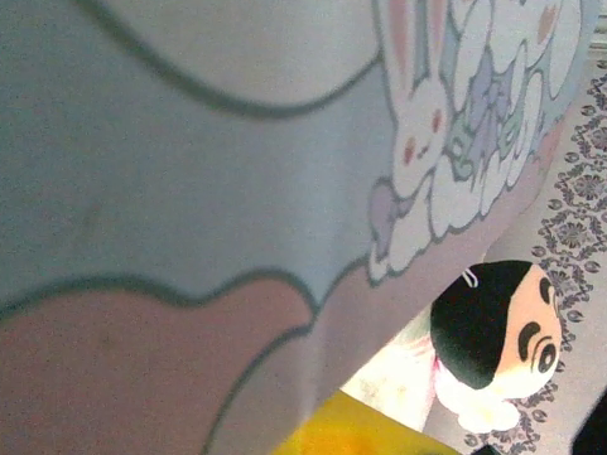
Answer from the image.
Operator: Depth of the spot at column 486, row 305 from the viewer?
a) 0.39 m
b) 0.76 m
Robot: a
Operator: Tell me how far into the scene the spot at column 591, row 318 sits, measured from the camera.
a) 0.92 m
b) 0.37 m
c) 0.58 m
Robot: c
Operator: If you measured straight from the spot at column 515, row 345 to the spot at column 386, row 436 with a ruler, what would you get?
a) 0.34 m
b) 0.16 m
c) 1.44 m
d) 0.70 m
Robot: a
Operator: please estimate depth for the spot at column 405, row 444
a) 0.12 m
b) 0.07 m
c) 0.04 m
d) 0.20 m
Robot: b
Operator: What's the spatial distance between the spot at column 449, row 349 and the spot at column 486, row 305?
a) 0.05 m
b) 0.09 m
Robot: a
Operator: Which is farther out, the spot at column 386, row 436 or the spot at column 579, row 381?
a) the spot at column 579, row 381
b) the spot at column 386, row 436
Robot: a
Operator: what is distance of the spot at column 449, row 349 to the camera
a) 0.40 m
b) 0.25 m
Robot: a
